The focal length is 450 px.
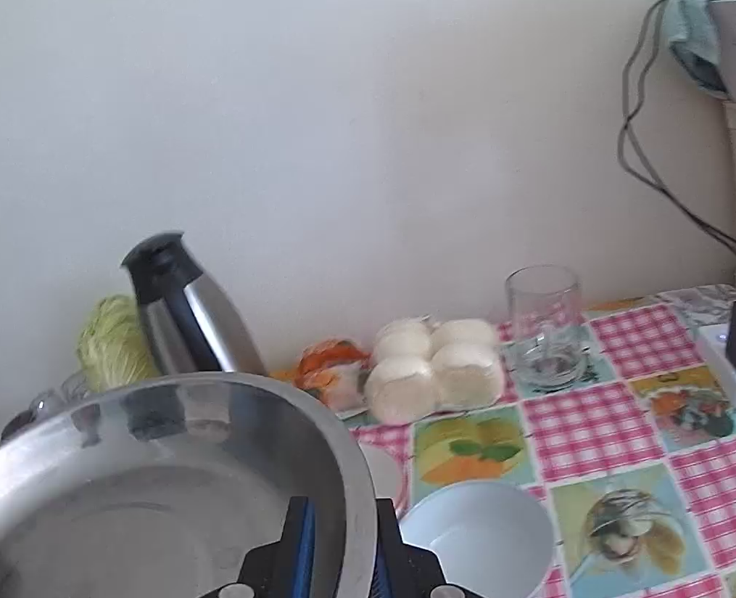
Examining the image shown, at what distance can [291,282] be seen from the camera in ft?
2.163

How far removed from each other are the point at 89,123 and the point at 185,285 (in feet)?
1.229

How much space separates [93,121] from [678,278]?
950mm

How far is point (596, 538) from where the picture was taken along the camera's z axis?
0.275 metres

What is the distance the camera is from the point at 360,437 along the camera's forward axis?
471mm

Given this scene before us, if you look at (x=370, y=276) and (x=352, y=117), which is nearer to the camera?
(x=352, y=117)

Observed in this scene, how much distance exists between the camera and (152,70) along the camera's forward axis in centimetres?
53.8

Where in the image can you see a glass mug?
(544, 324)

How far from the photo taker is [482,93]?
1.770 ft

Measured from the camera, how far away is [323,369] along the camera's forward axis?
22.16 inches

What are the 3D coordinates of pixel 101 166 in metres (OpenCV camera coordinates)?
(-0.409, -0.232, 0.595)

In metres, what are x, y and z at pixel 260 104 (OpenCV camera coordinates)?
(-0.139, -0.274, 0.560)

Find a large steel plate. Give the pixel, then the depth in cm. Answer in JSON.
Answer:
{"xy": [94, 549], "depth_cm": 13.0}

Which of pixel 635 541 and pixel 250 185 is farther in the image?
pixel 250 185

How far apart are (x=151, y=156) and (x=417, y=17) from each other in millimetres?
421

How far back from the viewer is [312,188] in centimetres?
60.4

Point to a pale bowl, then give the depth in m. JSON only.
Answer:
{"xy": [478, 542], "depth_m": 0.282}

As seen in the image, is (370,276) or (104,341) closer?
(104,341)

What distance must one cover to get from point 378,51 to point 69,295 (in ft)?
2.150

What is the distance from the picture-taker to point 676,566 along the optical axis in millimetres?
225
